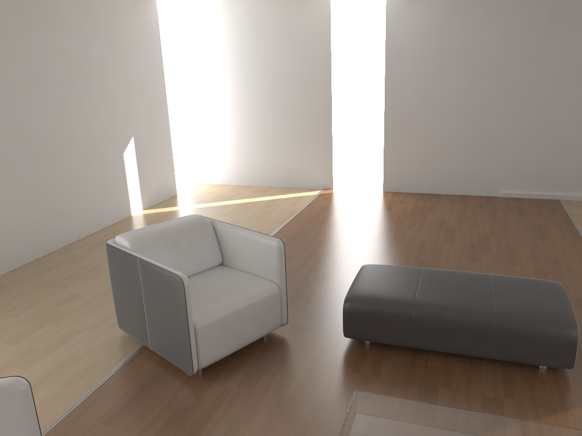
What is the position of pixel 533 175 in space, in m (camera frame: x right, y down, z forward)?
(2.99, -0.53, 6.20)

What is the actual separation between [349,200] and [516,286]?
11.6ft

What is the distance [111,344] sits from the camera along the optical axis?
3.27 meters

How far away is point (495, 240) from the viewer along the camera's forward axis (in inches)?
191

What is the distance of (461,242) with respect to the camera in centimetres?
487

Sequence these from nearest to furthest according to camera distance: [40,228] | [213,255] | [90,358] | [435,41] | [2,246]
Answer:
[90,358], [213,255], [2,246], [40,228], [435,41]

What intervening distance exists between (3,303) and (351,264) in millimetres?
2830

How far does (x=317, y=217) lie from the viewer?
5820 millimetres

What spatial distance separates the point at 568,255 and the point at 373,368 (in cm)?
254

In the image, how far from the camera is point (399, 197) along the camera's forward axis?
257 inches

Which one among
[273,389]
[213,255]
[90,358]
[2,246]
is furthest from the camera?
[2,246]

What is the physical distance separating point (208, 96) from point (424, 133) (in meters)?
3.11

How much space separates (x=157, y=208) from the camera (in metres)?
6.49

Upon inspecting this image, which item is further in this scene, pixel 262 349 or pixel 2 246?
pixel 2 246

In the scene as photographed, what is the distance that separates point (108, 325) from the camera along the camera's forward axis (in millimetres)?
3525

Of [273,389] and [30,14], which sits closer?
[273,389]

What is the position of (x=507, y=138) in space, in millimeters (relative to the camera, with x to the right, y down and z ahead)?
(2658, -979, 6179)

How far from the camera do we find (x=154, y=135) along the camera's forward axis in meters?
6.56

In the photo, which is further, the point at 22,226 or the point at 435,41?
the point at 435,41

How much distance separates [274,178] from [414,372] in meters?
4.83

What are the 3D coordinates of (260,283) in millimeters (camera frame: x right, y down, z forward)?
(-192, 414, 3180)

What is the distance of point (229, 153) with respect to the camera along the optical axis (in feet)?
24.6

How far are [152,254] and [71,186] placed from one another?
2549 mm
